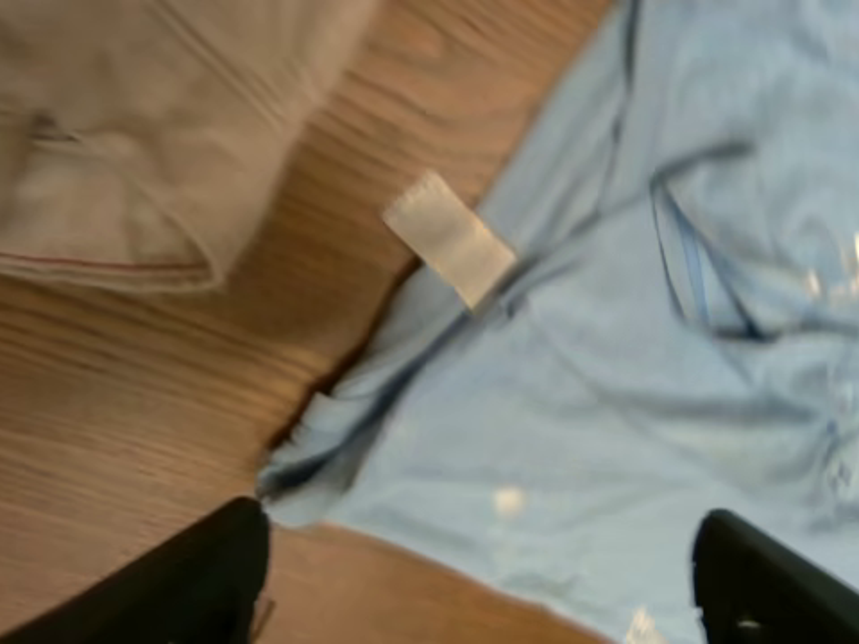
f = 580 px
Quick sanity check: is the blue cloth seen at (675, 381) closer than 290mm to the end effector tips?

Yes

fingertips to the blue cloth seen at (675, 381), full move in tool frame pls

Right: 87mm; down: 67mm; forward: 153mm

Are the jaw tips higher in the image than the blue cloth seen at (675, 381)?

No

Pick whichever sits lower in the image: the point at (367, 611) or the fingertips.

The point at (367, 611)

